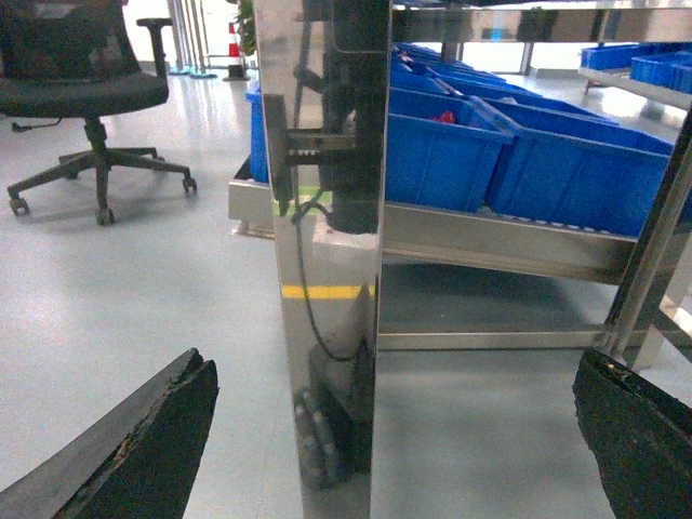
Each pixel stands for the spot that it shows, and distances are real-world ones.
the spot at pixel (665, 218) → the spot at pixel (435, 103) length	22 inches
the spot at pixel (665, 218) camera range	29 inches
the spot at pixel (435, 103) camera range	42 inches
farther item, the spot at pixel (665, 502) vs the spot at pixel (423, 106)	the spot at pixel (423, 106)
